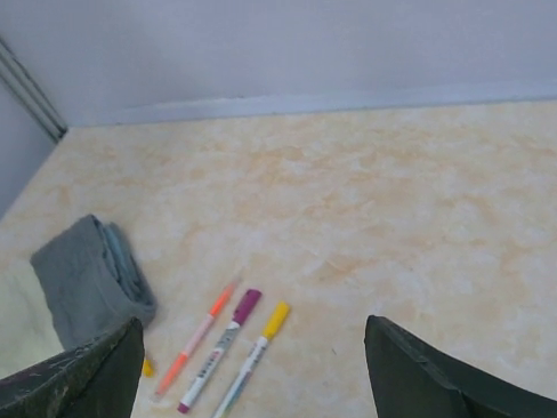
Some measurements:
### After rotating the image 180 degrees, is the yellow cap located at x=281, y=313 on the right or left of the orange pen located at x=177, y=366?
left

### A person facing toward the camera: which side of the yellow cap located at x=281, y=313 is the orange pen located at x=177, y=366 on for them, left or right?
right

